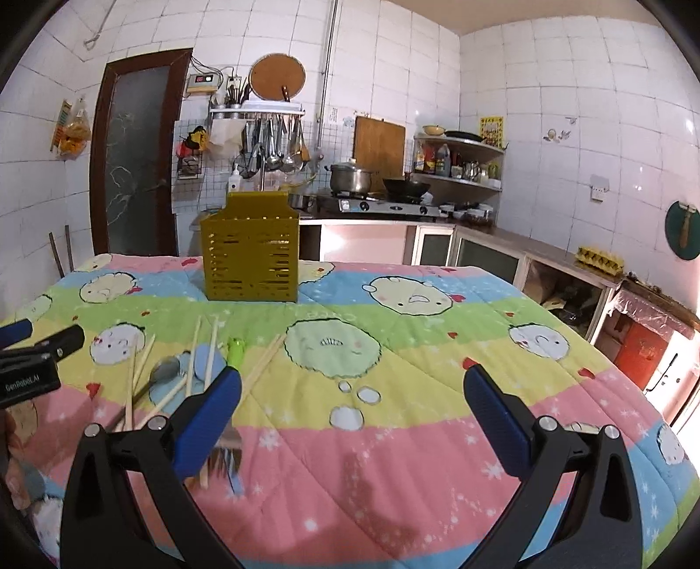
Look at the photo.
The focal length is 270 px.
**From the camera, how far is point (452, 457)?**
6.8 inches from the camera.

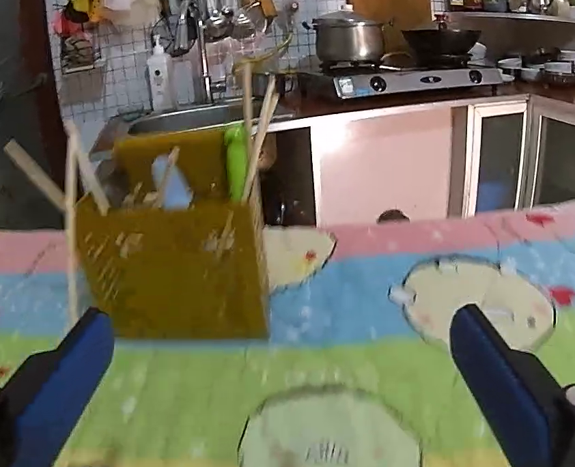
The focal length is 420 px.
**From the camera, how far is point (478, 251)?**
16.5 inches from the camera.

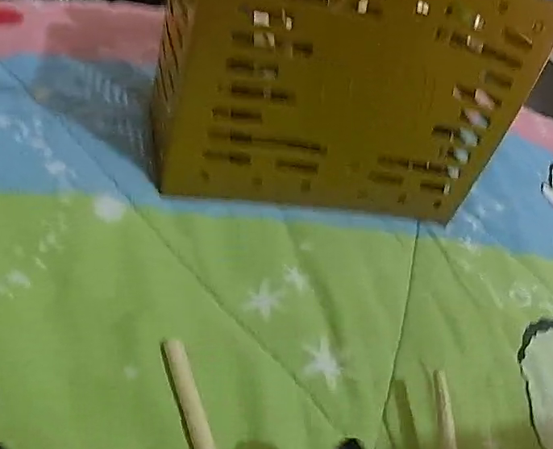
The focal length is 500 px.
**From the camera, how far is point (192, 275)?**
6.8 inches from the camera.

